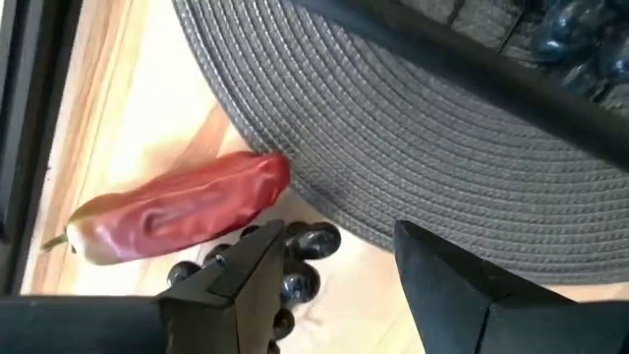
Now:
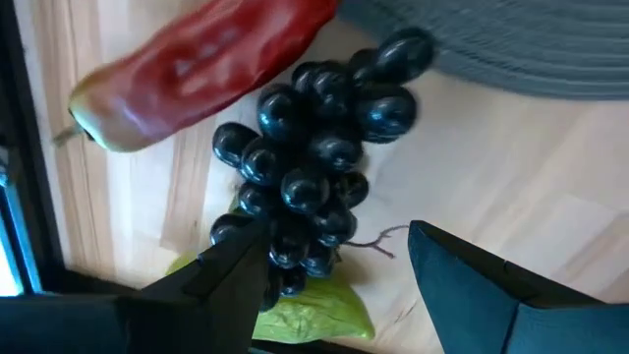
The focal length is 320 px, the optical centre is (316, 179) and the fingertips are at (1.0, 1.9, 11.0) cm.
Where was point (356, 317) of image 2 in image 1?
out of view
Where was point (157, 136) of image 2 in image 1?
[128, 258]
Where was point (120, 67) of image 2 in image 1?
[114, 206]
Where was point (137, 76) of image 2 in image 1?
[123, 217]
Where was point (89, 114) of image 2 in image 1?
[79, 235]
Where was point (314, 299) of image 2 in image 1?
out of view
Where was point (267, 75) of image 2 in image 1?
[220, 233]
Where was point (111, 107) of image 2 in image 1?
[98, 234]
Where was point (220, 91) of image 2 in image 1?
[184, 238]
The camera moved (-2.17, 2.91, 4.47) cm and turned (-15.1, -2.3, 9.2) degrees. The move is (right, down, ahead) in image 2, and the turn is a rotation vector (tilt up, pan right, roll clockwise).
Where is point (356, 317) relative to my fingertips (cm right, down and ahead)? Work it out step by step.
Same point in image 1: out of view, so can't triangulate
Depth by eye ~ 18.3 cm
Right of the camera = (x - centre x) * depth / focal length = (356 - 316) * 18.3 / 320 = 2.3 cm
Down from the camera = (y - centre y) * depth / focal length = (317 - 179) * 18.3 / 320 = 7.9 cm
From the fingertips = (right, down, depth) - fingertips = (2.3, 7.9, 18.3) - (1.0, 1.9, 11.0) = (1.3, 6.0, 7.3) cm
Would the fingertips close on that exact spot? no
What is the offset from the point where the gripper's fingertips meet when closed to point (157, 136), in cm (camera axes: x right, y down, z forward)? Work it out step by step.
Same point in image 1: (128, 258)
Lens distortion: small
Corrected for the turn = (128, 258) rotated by (15.1, 2.3, -9.2) degrees = (159, 198)
Parallax in y = 198 - 136 = 62 px
Pixels from centre = 198 - 179 = 19 px
Depth = (focal length * move down - pixels from centre * move ahead) / parallax = (320 * 2.91 - 19 * 4.47) / 62 = (931.2 - 84.93) / 62 = 846.27 / 62 = 13.6 cm
Right of the camera = (x - centre x) * depth / focal length = (157 - 316) * 13.6 / 320 = -6.8 cm
Down from the camera = (y - centre y) * depth / focal length = (136 - 179) * 13.6 / 320 = -1.8 cm
From the fingertips = (right, down, depth) - fingertips = (-6.8, -1.8, 13.6) - (1.0, 1.9, 11.0) = (-7.8, -3.7, 2.6) cm
Would the fingertips close on that exact spot? no
